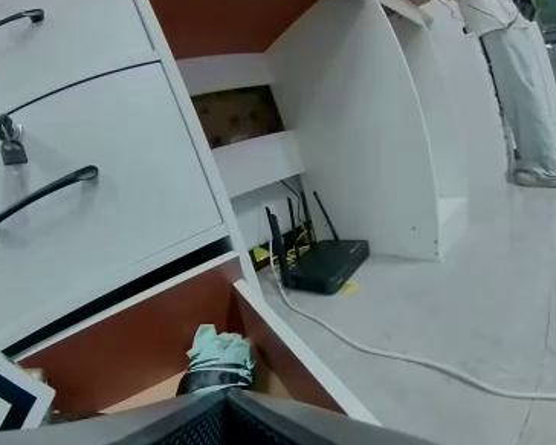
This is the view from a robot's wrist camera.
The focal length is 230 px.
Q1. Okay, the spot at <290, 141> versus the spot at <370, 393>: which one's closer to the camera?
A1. The spot at <370, 393> is in front.

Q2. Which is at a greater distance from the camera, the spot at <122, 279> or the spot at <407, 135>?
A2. I think the spot at <407, 135>.

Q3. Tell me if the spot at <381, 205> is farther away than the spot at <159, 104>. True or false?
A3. true

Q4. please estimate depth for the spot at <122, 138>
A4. Maybe 173 millimeters.

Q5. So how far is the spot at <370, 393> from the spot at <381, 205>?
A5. The distance is about 480 millimeters.

